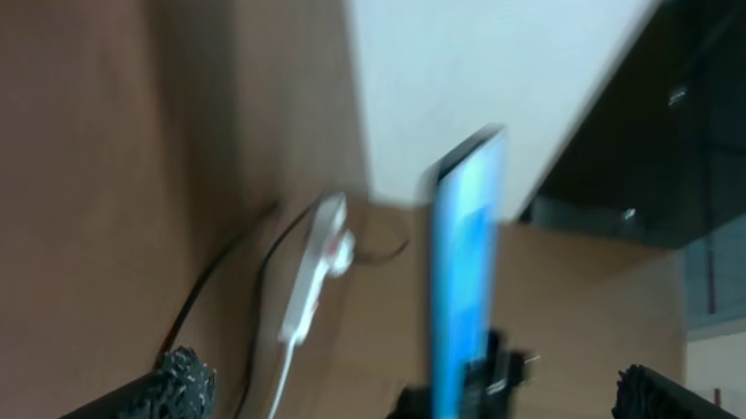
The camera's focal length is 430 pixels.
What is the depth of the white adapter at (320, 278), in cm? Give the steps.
Physical size ≈ 21.2 cm
Edges: (302, 340), (345, 197)
Apparent size = √((345 − 302)² + (340 − 197)²) = 149 px
Distance = focal length × physical size ÷ apparent size = 430 × 21.2 ÷ 149 = 61.2 cm
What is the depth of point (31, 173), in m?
0.178
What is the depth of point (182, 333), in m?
0.326
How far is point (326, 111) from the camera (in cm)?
57.1
